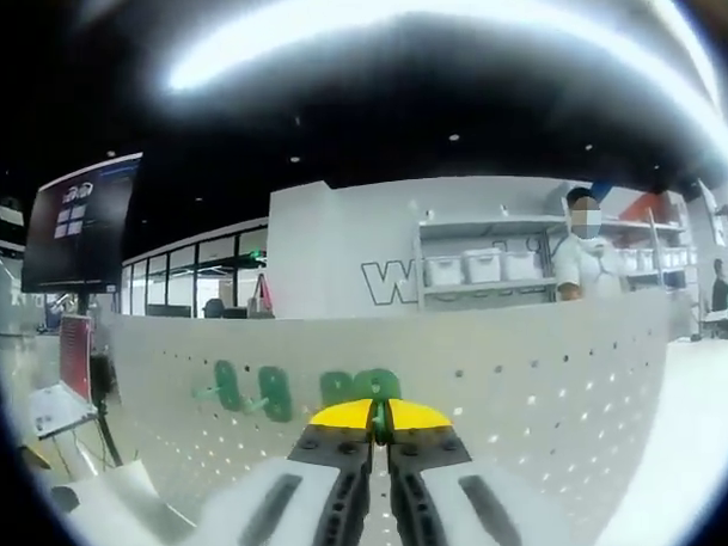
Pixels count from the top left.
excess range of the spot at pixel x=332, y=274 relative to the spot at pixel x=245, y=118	100 cm
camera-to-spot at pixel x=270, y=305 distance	265 cm
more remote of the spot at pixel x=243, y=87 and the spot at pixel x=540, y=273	The spot at pixel x=540, y=273
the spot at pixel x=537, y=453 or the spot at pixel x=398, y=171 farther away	The spot at pixel x=398, y=171
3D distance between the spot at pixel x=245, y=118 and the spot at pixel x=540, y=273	339 cm
